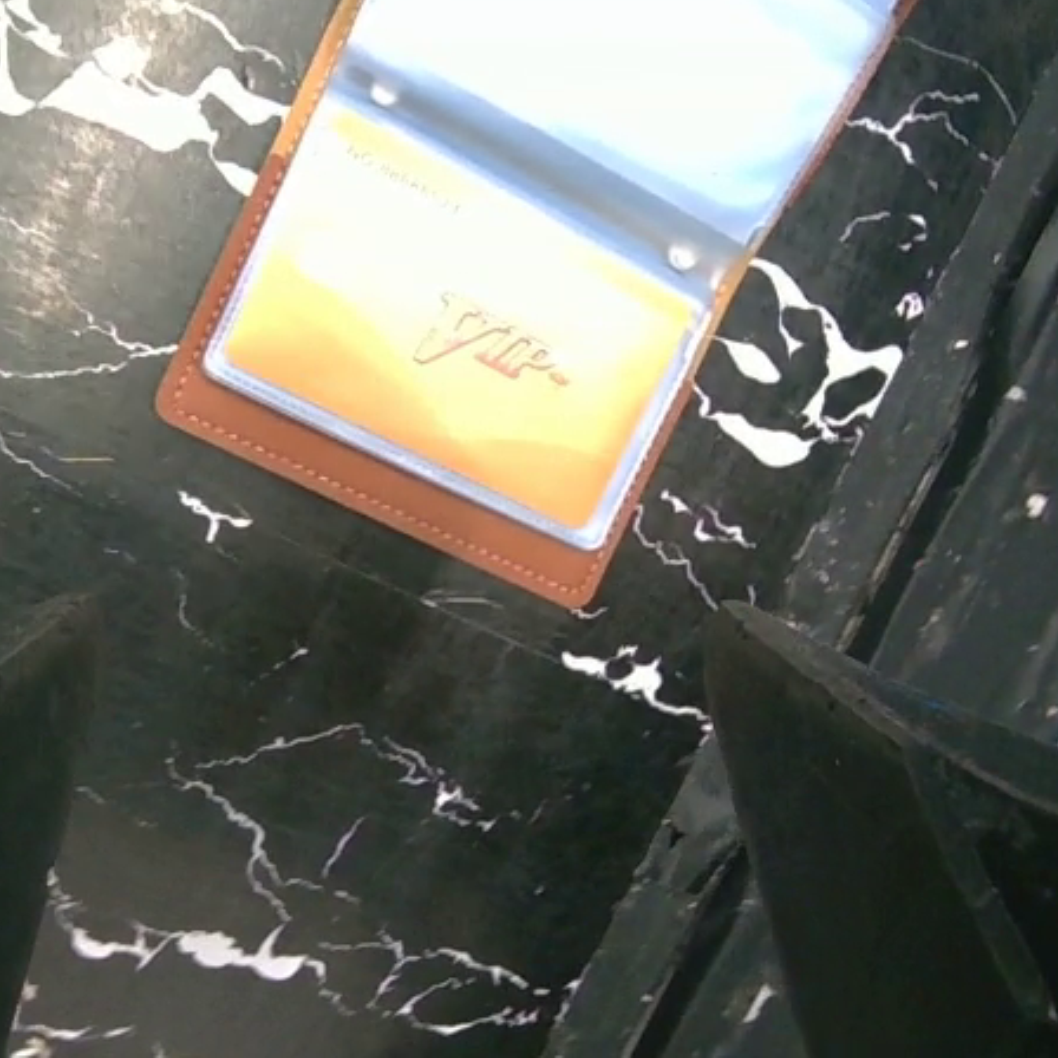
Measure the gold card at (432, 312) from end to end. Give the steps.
True size ≈ 9.2 cm
Edge pixels: (266, 230), (657, 425)
Size in the image = √((657 - 266)² + (425 - 230)²) = 437 px
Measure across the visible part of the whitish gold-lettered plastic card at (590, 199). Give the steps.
True size ≈ 9.9 cm
Edge pixels: (314, 65), (743, 274)
Size in the image = √((743 - 314)² + (274 - 65)²) = 477 px
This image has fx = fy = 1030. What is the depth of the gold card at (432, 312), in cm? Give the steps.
Distance = focal length × true size / size in the image = 1030 × 9.2 / 437 = 21.7 cm
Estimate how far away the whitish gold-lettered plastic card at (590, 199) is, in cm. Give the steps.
Distance = focal length × true size / size in the image = 1030 × 9.9 / 477 = 21.4 cm
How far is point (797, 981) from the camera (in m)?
0.12
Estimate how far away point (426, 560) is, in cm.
22.8
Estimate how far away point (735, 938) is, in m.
0.27
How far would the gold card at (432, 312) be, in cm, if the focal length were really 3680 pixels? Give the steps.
Distance = focal length × true size / size in the image = 3680 × 9.2 / 437 = 77.5 cm
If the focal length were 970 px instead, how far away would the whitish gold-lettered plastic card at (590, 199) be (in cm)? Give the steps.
Distance = focal length × true size / size in the image = 970 × 9.9 / 477 = 20.1 cm
